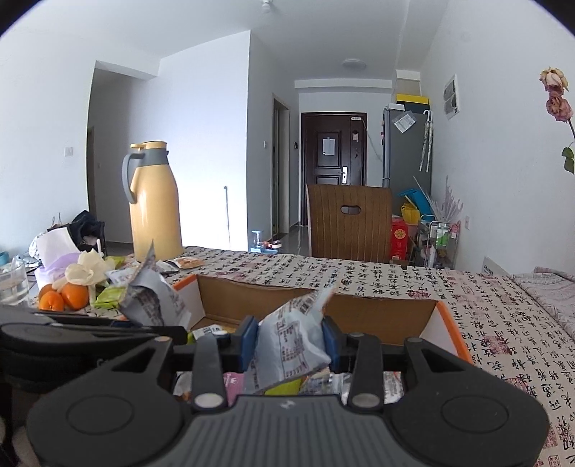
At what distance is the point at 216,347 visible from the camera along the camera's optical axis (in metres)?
0.09

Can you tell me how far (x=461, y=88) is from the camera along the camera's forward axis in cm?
137.6

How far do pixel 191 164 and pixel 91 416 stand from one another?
3170 millimetres

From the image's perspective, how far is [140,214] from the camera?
0.59 meters

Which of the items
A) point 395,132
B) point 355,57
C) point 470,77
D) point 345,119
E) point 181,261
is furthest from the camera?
point 345,119

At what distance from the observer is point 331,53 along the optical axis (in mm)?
2747

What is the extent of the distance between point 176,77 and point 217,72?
608 millimetres

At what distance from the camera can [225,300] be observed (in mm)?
360

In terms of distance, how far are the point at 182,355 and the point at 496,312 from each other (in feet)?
1.65

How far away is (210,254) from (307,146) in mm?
4370

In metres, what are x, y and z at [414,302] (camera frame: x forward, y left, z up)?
(0.286, -0.147, -0.050)

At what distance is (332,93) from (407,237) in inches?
141.57

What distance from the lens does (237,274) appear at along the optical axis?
0.56 meters

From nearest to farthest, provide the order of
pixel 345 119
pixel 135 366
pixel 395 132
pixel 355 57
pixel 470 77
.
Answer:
pixel 135 366, pixel 470 77, pixel 395 132, pixel 355 57, pixel 345 119

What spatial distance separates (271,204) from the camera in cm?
356.2

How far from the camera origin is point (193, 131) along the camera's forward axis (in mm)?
2673

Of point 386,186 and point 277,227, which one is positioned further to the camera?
point 277,227

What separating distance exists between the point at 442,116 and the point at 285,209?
8.733 feet

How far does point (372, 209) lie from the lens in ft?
3.76

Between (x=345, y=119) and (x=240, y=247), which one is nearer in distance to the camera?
(x=240, y=247)

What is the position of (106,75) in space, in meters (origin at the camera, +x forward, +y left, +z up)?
(2.534, 2.705, 2.724)

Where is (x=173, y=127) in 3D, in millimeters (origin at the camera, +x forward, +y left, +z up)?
(2713, 1379, 1584)

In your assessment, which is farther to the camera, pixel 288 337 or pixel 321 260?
pixel 321 260
